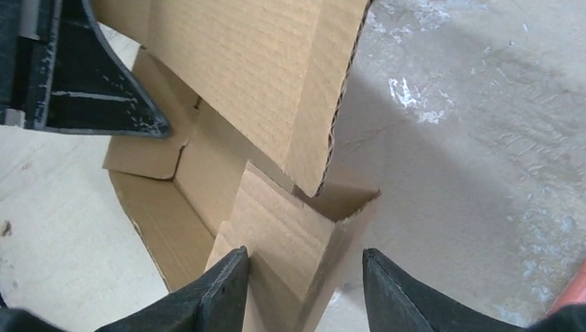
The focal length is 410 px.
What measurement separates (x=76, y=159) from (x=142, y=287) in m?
0.150

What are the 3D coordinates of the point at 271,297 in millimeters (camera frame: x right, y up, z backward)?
(-7, -46, -140)

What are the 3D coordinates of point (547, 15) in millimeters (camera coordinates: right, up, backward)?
(157, 93, -244)

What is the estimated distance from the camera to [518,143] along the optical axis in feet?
0.760

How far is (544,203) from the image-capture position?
218mm

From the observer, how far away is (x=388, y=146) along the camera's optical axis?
26.5 cm

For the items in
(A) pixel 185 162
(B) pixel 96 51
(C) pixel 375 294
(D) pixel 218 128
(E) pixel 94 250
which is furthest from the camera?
(E) pixel 94 250

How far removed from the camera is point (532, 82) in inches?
9.35

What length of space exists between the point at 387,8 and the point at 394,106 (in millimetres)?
77

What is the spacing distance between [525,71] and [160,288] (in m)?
0.292

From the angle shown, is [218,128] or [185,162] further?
[185,162]

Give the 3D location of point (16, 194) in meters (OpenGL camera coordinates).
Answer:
(-0.275, -0.029, -0.415)

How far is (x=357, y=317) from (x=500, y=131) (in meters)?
0.141

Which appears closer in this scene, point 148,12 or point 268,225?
point 268,225

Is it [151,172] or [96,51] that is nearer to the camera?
[96,51]

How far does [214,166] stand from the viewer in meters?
0.277

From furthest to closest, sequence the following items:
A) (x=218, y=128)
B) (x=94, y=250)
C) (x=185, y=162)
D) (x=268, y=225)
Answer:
(x=94, y=250) → (x=185, y=162) → (x=218, y=128) → (x=268, y=225)

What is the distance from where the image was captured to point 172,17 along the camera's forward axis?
8.37 inches

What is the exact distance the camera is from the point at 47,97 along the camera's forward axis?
0.227 metres

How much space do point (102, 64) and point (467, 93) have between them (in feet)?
0.733

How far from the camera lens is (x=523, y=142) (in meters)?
0.231

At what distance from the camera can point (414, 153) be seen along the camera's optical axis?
10.09 inches

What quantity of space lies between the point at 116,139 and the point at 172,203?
2.23 inches
